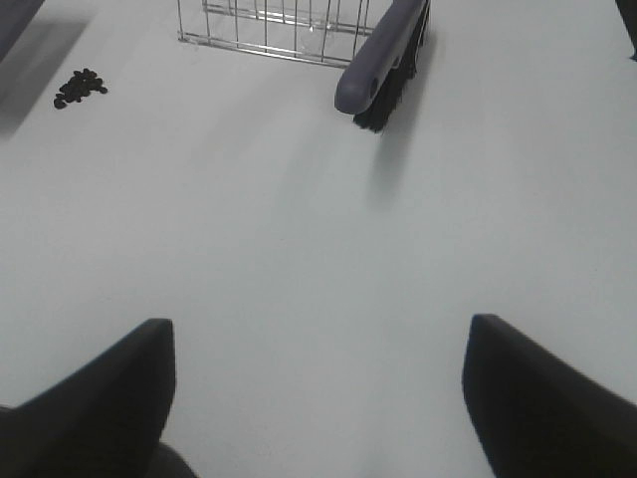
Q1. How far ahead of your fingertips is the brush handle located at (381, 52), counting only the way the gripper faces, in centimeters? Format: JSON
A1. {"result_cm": 33.0}

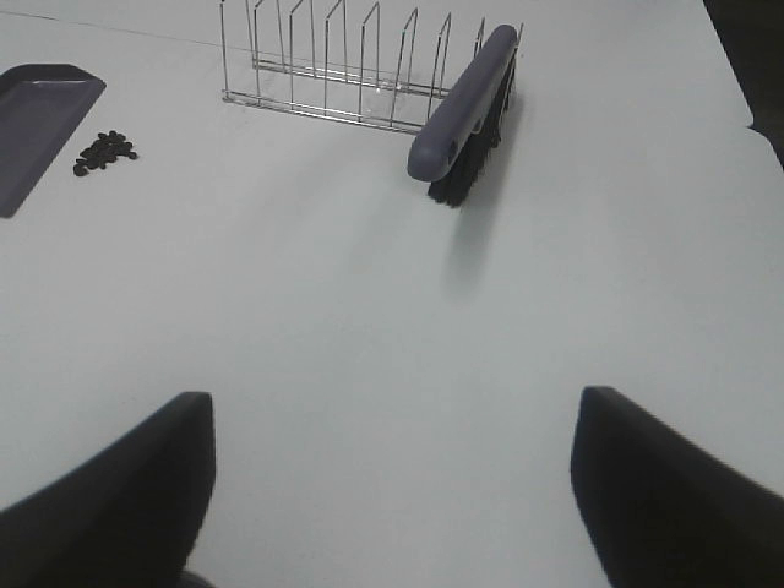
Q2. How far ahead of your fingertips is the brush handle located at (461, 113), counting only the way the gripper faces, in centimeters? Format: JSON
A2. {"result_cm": 34.9}

